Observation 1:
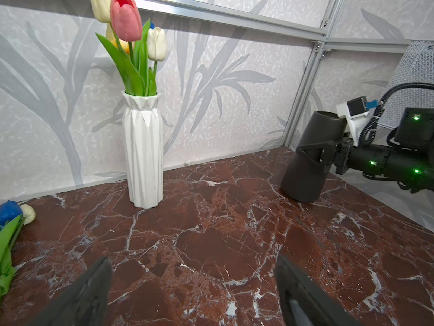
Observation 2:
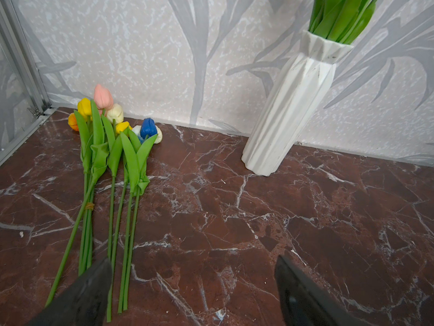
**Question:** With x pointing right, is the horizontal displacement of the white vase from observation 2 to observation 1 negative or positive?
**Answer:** Negative.

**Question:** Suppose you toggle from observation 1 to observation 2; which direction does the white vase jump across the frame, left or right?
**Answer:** Right.

